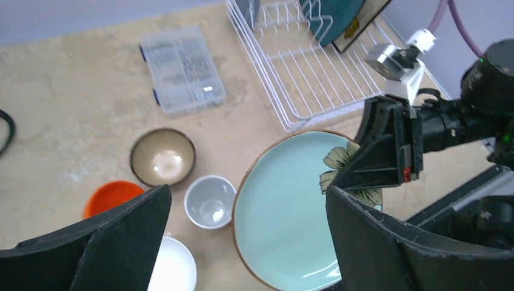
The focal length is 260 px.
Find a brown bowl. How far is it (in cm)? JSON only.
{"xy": [163, 154], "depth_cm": 50.8}
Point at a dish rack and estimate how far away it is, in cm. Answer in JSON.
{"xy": [318, 81], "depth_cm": 65.5}
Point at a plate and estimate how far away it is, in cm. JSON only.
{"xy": [282, 239], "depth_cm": 31.7}
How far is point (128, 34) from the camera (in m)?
0.623
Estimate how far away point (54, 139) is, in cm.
50.2
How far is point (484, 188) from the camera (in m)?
0.607
